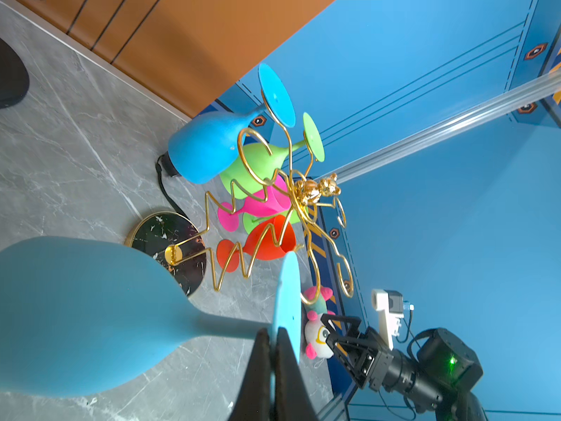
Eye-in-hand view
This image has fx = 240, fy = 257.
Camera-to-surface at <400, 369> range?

About 409 mm.

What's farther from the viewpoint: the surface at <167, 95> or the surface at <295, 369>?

The surface at <167, 95>.

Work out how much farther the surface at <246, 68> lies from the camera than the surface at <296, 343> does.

About 412 mm.

